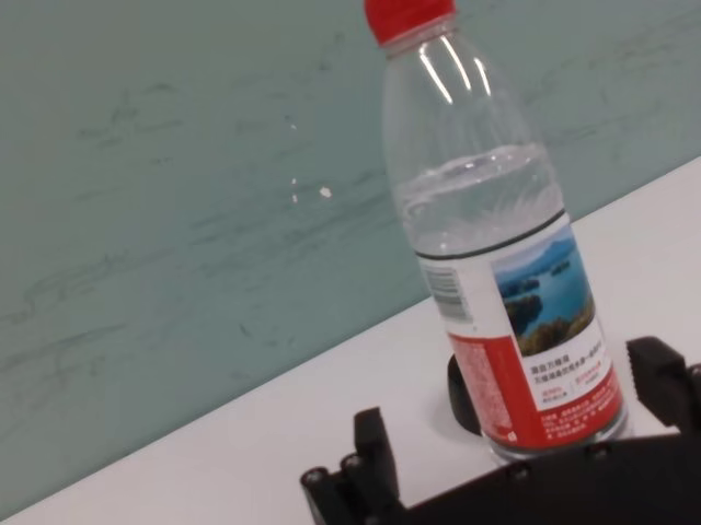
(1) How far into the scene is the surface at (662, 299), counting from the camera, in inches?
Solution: 17.1 in
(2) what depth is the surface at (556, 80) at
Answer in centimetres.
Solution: 60.7 cm
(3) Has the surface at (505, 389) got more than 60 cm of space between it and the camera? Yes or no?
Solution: no
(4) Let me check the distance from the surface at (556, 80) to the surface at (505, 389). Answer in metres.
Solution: 0.428 m
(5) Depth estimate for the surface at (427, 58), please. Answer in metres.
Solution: 0.240 m
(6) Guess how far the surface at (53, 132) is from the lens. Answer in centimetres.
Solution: 45.2 cm
